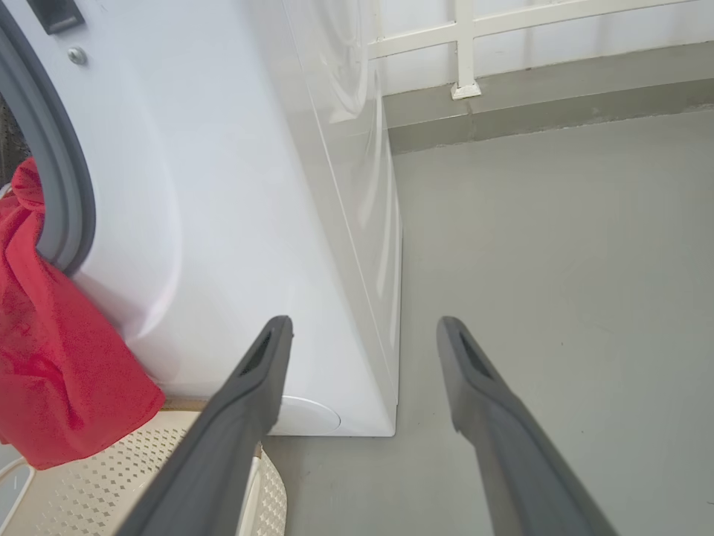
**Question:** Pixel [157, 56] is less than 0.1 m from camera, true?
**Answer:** No

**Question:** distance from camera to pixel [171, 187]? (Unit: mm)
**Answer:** 202 mm

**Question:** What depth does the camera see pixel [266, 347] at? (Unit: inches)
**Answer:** 3.5 in

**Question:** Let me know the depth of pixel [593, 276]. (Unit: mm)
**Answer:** 534 mm

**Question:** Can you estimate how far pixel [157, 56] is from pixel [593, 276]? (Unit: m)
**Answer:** 0.585 m

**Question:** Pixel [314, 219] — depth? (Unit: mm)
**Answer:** 208 mm

